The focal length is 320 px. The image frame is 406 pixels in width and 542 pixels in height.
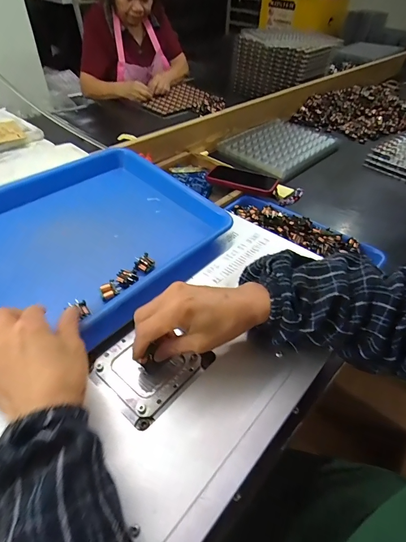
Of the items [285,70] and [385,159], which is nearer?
[385,159]

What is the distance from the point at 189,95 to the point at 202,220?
1107 millimetres

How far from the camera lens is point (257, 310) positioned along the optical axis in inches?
10.90

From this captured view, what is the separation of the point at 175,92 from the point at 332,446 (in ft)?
4.722

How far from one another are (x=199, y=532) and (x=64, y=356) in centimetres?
15.2

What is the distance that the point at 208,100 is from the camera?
4.251ft

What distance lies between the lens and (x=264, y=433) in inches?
10.30

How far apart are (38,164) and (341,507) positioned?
2.128 feet

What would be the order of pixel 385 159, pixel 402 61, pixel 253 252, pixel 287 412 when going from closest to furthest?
pixel 287 412 < pixel 253 252 < pixel 385 159 < pixel 402 61

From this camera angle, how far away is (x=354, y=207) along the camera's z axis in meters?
0.782

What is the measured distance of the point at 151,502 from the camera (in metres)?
0.226

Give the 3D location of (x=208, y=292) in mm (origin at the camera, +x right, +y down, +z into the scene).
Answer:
(5, 19, 273)

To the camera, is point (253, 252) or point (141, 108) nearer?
point (253, 252)

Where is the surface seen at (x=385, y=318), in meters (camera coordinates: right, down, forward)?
(0.163, 0.042, 0.284)

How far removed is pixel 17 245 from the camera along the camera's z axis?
1.457ft

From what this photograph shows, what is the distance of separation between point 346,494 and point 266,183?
2.093 ft

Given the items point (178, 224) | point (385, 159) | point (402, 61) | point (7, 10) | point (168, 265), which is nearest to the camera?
point (168, 265)

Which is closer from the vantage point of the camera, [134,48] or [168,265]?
[168,265]

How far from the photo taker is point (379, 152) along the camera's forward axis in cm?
93.0

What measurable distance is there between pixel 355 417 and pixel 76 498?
1004mm

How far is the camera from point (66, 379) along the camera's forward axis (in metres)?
0.221

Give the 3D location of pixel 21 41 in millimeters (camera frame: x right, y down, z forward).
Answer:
(-908, -1149, 1596)

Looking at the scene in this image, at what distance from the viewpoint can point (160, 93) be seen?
4.229ft
